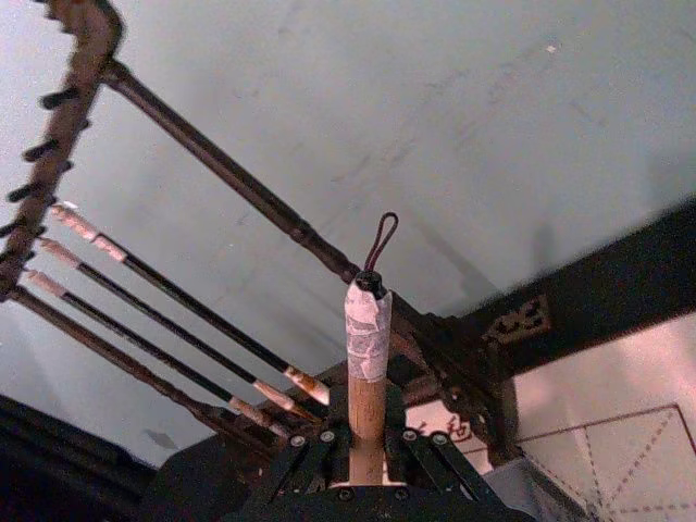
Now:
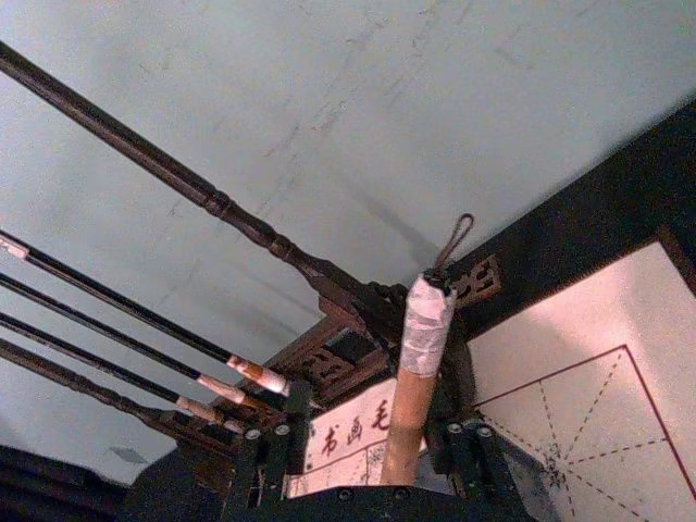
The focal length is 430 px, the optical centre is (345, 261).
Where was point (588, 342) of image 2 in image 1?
[638, 395]
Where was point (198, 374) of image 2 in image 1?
[254, 379]
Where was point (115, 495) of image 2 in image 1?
[144, 475]
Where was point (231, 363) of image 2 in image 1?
[287, 373]
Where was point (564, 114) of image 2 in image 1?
[631, 168]
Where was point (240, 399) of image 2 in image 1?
[289, 406]
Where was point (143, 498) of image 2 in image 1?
[170, 481]
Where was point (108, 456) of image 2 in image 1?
[142, 437]
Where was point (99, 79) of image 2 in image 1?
[194, 100]
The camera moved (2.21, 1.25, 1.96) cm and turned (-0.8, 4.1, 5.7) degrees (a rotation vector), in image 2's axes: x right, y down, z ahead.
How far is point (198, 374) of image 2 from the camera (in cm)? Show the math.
Match in image 1: (254, 379)
Lens distortion: small
With the camera's turn undone = (254, 379) rotated by (0.8, -4.1, -5.7) degrees = (234, 385)
Disparity in x = 234 − 198 = 36 px
Pixels from centre = 234 − 345 = -111 px
Depth = (focal length × move right − pixels from centre × move ahead) ÷ disparity = (430 × 2.21 − (-111) × 1.96) ÷ 36 = (950.3 − (-217.56)) ÷ 36 = 1167.86 ÷ 36 = 32.4 cm
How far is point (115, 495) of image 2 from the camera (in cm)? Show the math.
Match in image 1: (144, 475)
Lens distortion: small
With the camera's turn undone = (144, 475) rotated by (0.8, -4.1, -5.7) degrees = (130, 496)
Disparity in x = 130 − 115 = 15 px
Pixels from centre = 130 − 345 = -215 px
Depth = (focal length × move right − pixels from centre × move ahead) ÷ disparity = (430 × 2.21 − (-215) × 1.96) ÷ 15 = (950.3 − (-421.4)) ÷ 15 = 1371.7 ÷ 15 = 91.4 cm
